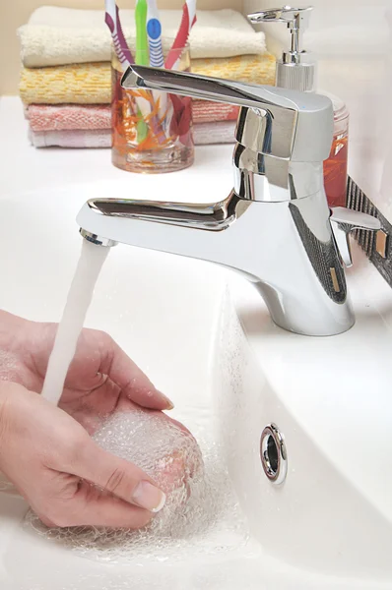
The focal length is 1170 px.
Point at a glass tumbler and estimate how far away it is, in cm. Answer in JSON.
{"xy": [151, 124], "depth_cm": 112.7}
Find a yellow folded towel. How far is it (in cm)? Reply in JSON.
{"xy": [100, 79], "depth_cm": 117.9}
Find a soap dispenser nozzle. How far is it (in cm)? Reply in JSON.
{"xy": [295, 56], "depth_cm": 88.1}
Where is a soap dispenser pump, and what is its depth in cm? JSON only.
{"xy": [305, 81], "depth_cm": 88.3}
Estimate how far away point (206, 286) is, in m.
1.017
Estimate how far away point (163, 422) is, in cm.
89.3
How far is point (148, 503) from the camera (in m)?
0.804
